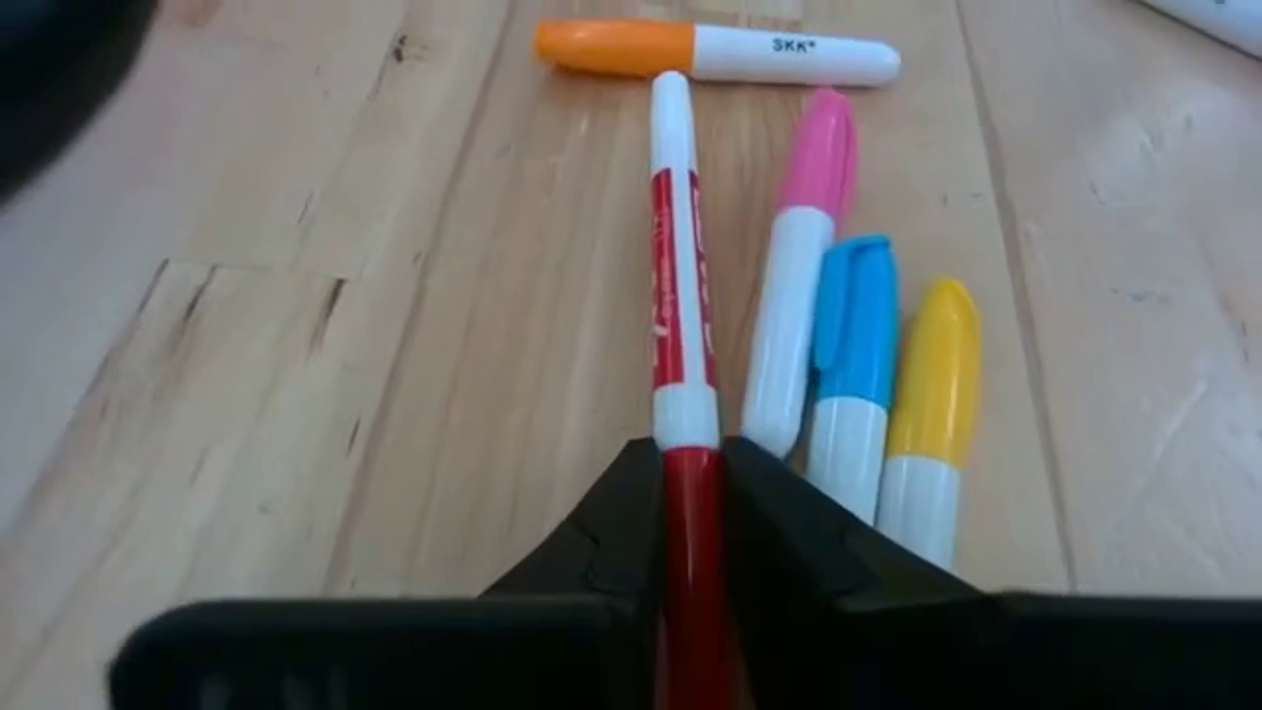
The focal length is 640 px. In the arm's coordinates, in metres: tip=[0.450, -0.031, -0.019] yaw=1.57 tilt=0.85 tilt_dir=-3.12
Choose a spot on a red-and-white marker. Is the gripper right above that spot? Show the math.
Red-and-white marker: at (673, 277)
Where the gripper would land: (694, 472)
Error right in the image ≈ -0.003 m
Error up in the image ≈ 0.021 m
Image right, in the arm's axes = (cos(yaw), sin(yaw)) = (cos(1.57), sin(1.57)) = (0.001, 1.000)
Image up, in the arm's axes = (-sin(yaw), cos(yaw)) = (-1.000, 0.001)
Move = error right * image right + error up * image up = -0.003 * (0.001, 1.000) + 0.021 * (-1.000, 0.001) = (-0.021, -0.003) m
New position = tip + move = (0.450, -0.031) + (-0.021, -0.003) = (0.429, -0.034) m
Length of the move = sqrt((-0.021)^2 + (-0.003)^2) = 0.021 m
Lined up (within 0.02 m)? 0.021 >= 0.02, so no
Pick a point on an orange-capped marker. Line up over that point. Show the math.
Orange-capped marker: at (712, 48)
Where the gripper would land: (694, 472)
Error right in the image ≈ 0.006 m
Error up in the image ≈ 0.076 m
Image right, in the arm's axes = (cos(yaw), sin(yaw)) = (cos(1.57), sin(1.57)) = (0.001, 1.000)
Image up, in the arm's axes = (-sin(yaw), cos(yaw)) = (-1.000, 0.001)
Move = error right * image right + error up * image up = 0.006 * (0.001, 1.000) + 0.076 * (-1.000, 0.001) = (-0.076, 0.006) m
New position = tip + move = (0.450, -0.031) + (-0.076, 0.006) = (0.374, -0.025) m
Length of the move = sqrt((-0.076)^2 + 0.006^2) = 0.076 m
Already lined up (within 0.02 m)? 0.076 >= 0.02, so no
